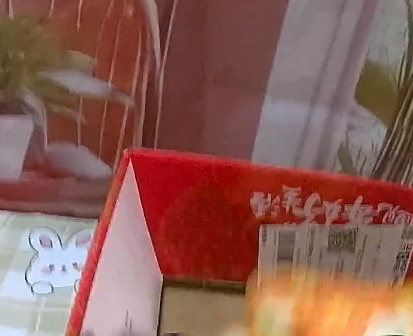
Q1. What's the distance to the spot at pixel 78,161 from the camera position in millimetres? Digits only.
A1. 522

Q2. What is the depth value of the spot at pixel 90,269 in millimetres? Digits only.
A2. 217

Q3. Say how far the red box near 194,215 is from the spot at pixel 78,161. Measure in millimetres. Digits only.
A3. 242

